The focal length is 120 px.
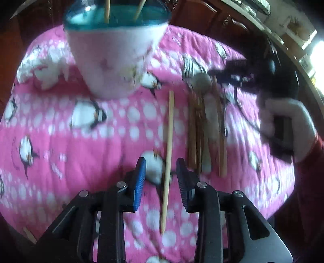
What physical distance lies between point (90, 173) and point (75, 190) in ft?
0.095

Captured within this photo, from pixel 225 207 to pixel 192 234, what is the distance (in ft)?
0.312

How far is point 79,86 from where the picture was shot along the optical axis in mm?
155

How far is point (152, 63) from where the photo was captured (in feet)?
0.692

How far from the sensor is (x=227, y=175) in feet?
0.531

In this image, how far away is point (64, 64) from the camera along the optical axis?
0.481 ft

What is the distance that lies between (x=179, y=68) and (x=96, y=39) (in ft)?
0.624

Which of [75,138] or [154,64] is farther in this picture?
[154,64]

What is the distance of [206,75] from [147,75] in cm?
11.4

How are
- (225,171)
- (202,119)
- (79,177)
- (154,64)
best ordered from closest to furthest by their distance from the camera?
1. (79,177)
2. (225,171)
3. (202,119)
4. (154,64)

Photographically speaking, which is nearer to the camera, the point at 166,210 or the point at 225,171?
the point at 166,210

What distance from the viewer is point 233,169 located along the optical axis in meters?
0.168

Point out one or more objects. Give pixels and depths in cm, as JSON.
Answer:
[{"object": "cup", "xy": [113, 60], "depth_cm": 9.7}]

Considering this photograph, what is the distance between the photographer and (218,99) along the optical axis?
0.211m

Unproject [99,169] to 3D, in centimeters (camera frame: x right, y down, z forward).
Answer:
(-6.8, 4.2, 12.4)

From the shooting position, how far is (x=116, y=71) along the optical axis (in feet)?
0.370

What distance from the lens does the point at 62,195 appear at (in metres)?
0.097

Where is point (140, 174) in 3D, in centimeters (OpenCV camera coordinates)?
(-1.6, 3.4, 9.7)
